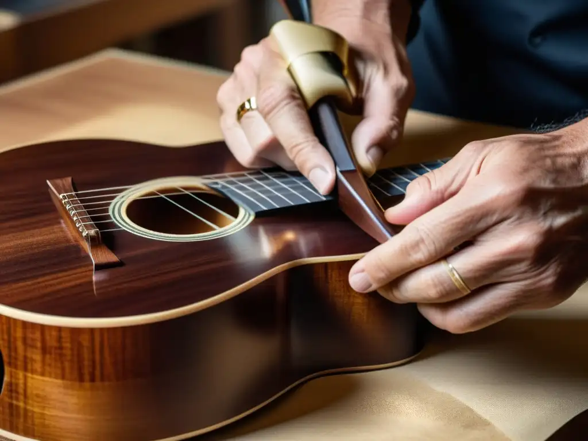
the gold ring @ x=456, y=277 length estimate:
2 centimeters
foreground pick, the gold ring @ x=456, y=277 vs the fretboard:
the gold ring
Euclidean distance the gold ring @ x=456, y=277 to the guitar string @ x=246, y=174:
21 centimeters
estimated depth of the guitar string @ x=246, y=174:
82 centimeters
